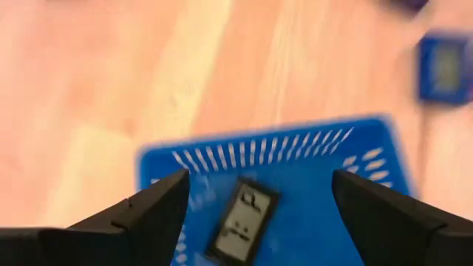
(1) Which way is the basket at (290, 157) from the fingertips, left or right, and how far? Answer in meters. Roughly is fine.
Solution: 0.03 m right, more or less.
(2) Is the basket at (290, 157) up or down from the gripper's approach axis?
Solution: Move down.
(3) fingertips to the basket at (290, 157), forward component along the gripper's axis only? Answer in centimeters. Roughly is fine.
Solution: Estimated 8 cm.
